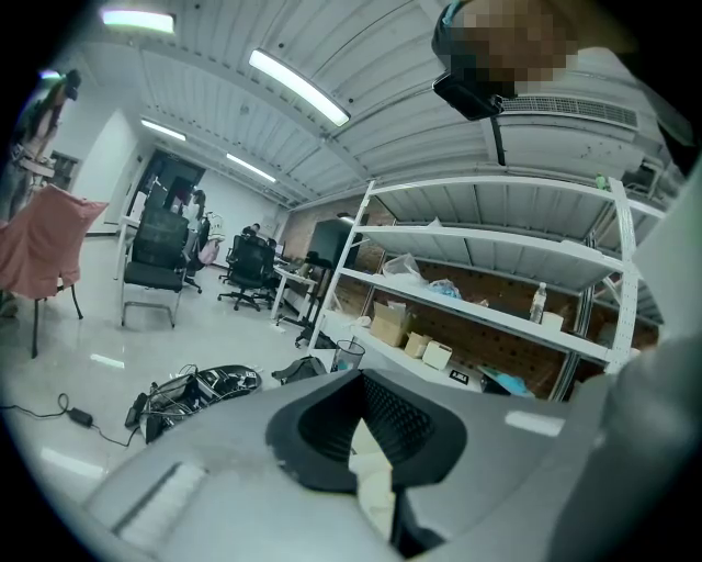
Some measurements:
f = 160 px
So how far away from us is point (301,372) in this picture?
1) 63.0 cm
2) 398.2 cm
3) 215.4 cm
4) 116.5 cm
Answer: 4)
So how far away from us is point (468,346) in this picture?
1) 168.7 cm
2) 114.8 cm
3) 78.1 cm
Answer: 2)
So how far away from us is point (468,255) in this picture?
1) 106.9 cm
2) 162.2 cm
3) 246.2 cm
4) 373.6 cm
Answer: 1)
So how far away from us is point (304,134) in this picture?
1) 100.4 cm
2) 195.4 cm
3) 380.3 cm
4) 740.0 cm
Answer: 2)
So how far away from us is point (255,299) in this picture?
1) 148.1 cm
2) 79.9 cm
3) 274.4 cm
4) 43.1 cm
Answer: 3)
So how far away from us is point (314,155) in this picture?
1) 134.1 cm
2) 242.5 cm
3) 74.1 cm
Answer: 2)
